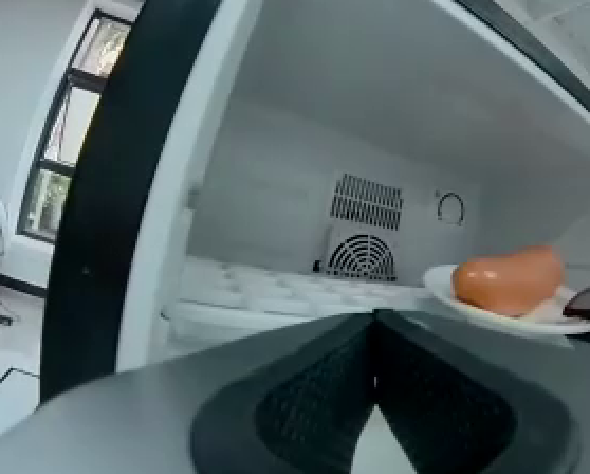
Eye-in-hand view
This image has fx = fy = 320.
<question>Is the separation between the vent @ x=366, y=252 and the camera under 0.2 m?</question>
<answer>no</answer>
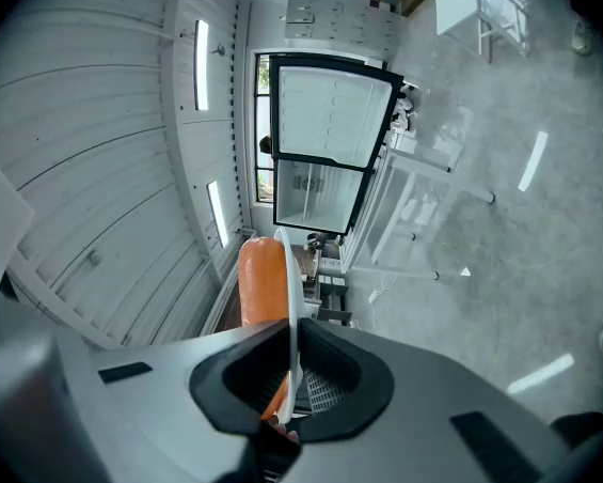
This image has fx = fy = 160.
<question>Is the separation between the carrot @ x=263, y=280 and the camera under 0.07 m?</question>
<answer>no</answer>
